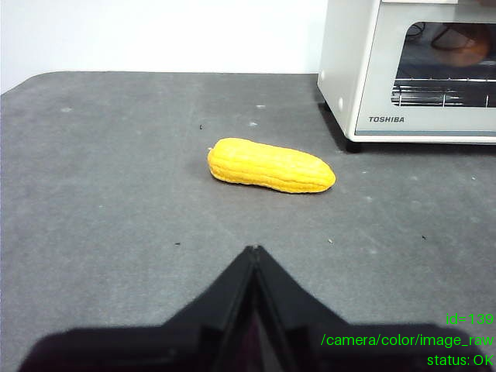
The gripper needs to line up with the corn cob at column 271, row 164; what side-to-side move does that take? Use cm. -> 1.7 cm right
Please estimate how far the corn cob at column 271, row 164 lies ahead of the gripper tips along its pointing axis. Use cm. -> approximately 23.4 cm
